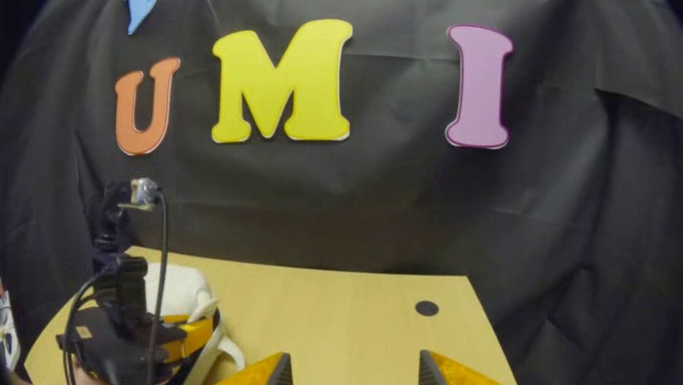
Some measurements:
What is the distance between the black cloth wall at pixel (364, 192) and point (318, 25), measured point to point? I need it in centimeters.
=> 49.0 cm
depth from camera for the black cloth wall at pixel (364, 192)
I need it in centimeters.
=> 80.1 cm
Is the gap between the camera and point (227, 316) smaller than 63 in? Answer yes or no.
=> yes
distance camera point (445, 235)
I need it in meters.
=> 0.808 m
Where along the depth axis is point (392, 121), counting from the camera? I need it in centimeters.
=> 74.6 cm
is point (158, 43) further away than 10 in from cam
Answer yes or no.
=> yes
